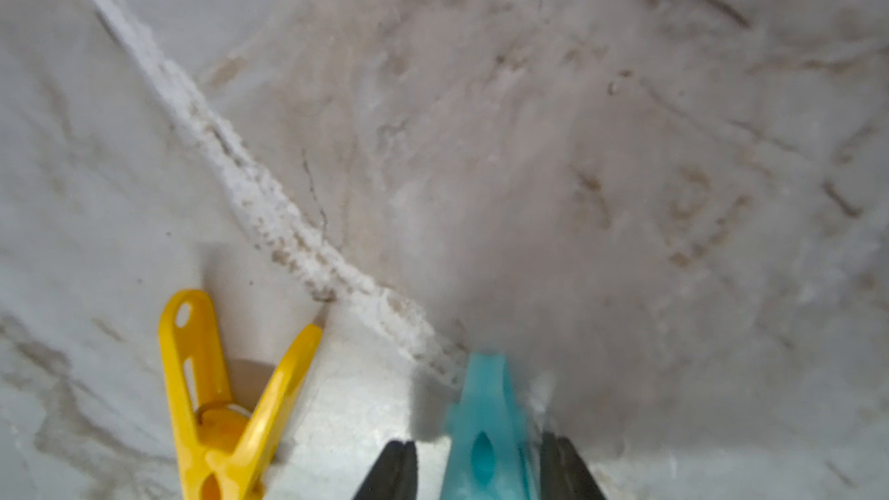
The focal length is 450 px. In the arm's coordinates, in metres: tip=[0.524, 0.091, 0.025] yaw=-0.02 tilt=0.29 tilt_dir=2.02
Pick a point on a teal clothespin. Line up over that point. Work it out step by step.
Teal clothespin: at (491, 482)
Going straight down, the gripper lands at: (483, 464)
Error right in the image ≈ 0.003 m
Error up in the image ≈ 0.002 m
Image right, in the arm's axes = (cos(yaw), sin(yaw)) = (cos(-0.02), sin(-0.02)) = (1.000, -0.020)
Image up, in the arm's axes = (-sin(yaw), cos(yaw)) = (0.020, 1.000)
Move = error right · image right + error up · image up = 0.003 · (1.000, -0.020) + 0.002 · (0.020, 1.000) = (0.003, 0.002) m
New position = tip + move = (0.524, 0.091) + (0.003, 0.002) = (0.527, 0.093) m
Length of the move = √(0.003² + 0.002²) = 0.004 m
Already lined up (within 0.02 m)? 0.004 < 0.02, so yes
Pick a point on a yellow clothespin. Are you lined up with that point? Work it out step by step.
Yellow clothespin: at (224, 444)
Going straight down, the gripper lands at: (483, 464)
Error right in the image ≈ -0.054 m
Error up in the image ≈ 0.003 m
Image right, in the arm's axes = (cos(yaw), sin(yaw)) = (cos(-0.02), sin(-0.02)) = (1.000, -0.020)
Image up, in the arm's axes = (-sin(yaw), cos(yaw)) = (0.020, 1.000)
Move = error right · image right + error up · image up = -0.054 · (1.000, -0.020) + 0.003 · (0.020, 1.000) = (-0.054, 0.004) m
New position = tip + move = (0.524, 0.091) + (-0.054, 0.004) = (0.470, 0.095) m
Length of the move = √((-0.054)² + 0.004²) = 0.054 m
Lined up (within 0.02 m)? 0.054 ≥ 0.02, so no
